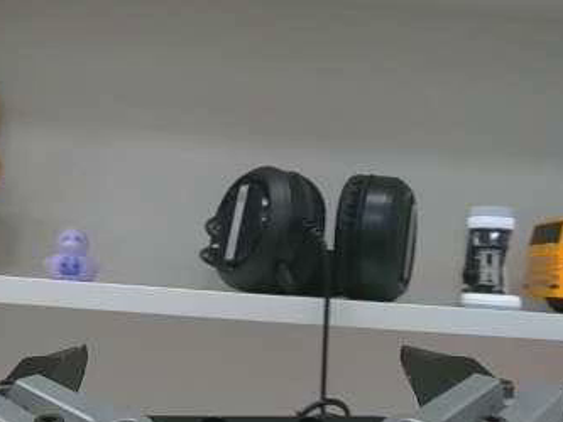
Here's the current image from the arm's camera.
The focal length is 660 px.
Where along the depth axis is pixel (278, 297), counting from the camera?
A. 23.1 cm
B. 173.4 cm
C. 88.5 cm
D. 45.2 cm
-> D.
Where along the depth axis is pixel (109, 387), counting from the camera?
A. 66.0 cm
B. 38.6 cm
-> A.
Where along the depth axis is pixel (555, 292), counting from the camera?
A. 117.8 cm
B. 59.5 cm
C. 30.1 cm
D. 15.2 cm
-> B.
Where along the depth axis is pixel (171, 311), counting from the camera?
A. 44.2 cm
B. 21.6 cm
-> A.
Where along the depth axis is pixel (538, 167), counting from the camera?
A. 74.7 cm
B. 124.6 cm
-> A.
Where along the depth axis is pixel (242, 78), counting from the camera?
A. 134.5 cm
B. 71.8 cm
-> B.
